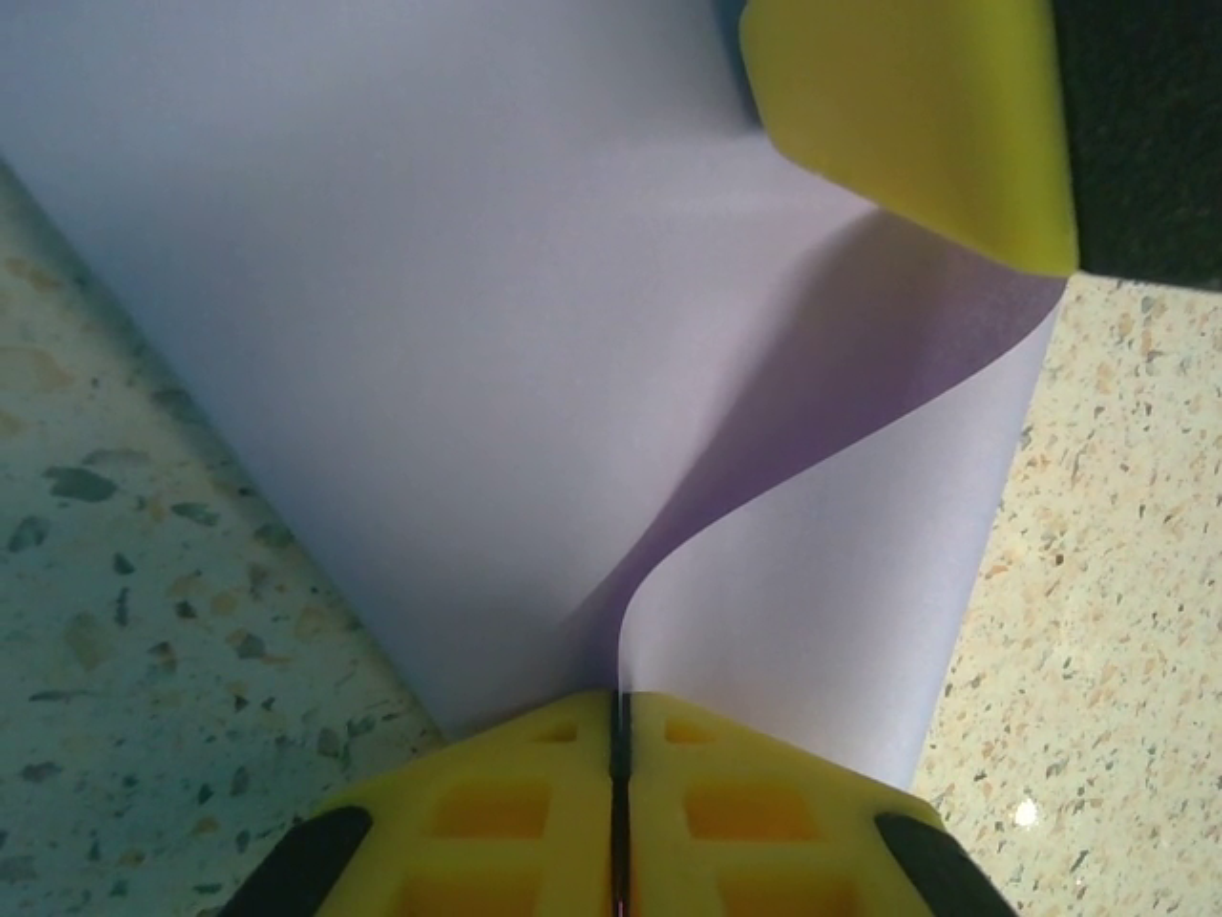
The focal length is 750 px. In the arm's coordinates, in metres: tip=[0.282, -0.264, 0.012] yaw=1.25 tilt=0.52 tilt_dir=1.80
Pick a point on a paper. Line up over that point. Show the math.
Paper: pixel (485, 268)
Spot straight below the gripper: (615, 724)
Offset right in the picture: about -0.015 m
Offset up in the picture: about 0.055 m
Picture right, in the arm's axes = (cos(yaw), sin(yaw)) = (cos(1.25), sin(1.25)) = (0.315, 0.949)
Picture up, in the arm's axes = (-sin(yaw), cos(yaw)) = (-0.949, 0.315)
Move = offset right * picture right + offset up * picture up = -0.015 * (0.315, 0.949) + 0.055 * (-0.949, 0.315) = (-0.057, 0.003) m
Target = tip + move = (0.282, -0.264) + (-0.057, 0.003) = (0.225, -0.261) m
Distance to move = sqrt((-0.057)^2 + 0.003^2) = 0.057 m
Lined up before the move (within 0.02 m)? 0.057 >= 0.02, so no
